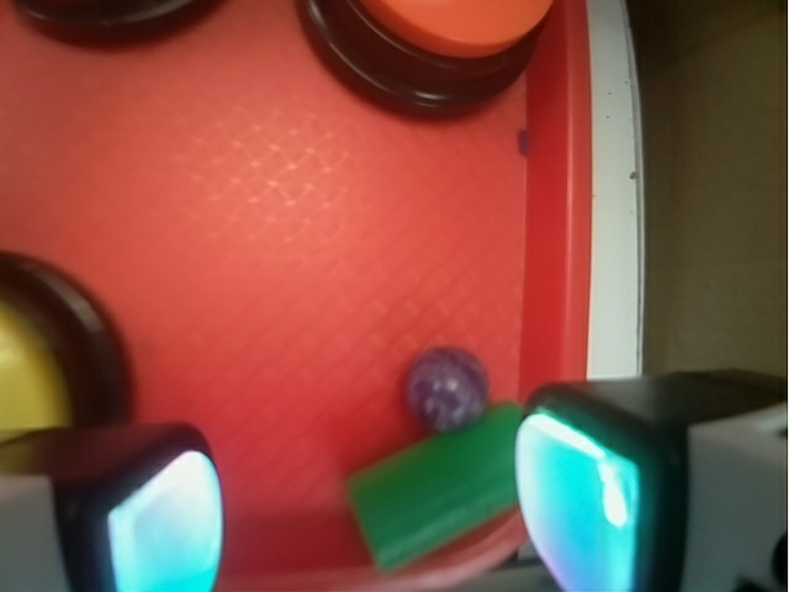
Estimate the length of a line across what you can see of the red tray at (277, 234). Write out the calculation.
Actual span ≈ 16.4 cm
Edge pixels: (95, 294), (587, 294)
Span in pixels = 587 - 95 = 492 px
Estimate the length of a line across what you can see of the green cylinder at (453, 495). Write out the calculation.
Actual span ≈ 2.8 cm
Edge pixels: (426, 440), (470, 530)
Span in pixels = √((470 - 426)² + (530 - 440)²) = 100 px
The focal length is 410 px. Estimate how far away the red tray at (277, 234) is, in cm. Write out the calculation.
Distance from the camera = focal length × actual span / span in pixels = 410 × 16.4 / 492 = 13.7 cm
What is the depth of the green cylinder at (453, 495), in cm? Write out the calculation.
Distance from the camera = focal length × actual span / span in pixels = 410 × 2.8 / 100 = 11.5 cm
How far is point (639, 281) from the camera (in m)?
0.179
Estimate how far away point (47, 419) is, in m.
0.091
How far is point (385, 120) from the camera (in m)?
0.144
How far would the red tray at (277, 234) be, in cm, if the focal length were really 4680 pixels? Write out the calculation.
Distance from the camera = focal length × actual span / span in pixels = 4680 × 16.4 / 492 = 156.0 cm
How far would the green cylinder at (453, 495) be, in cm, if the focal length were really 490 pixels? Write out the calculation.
Distance from the camera = focal length × actual span / span in pixels = 490 × 2.8 / 100 = 13.7 cm
